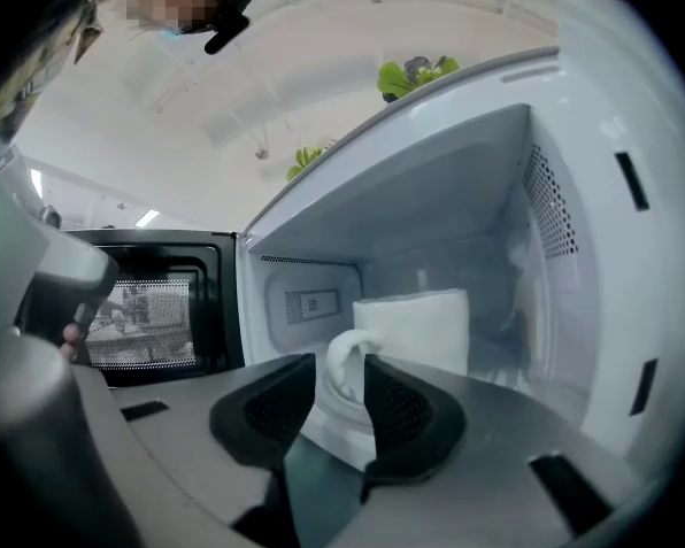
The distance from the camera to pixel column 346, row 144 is 10 centimetres.
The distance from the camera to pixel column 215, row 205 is 250 centimetres.
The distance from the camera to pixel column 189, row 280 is 17 centimetres.
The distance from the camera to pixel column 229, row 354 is 19 centimetres.
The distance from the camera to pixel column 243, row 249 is 21 centimetres.
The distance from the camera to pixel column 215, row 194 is 245 centimetres.
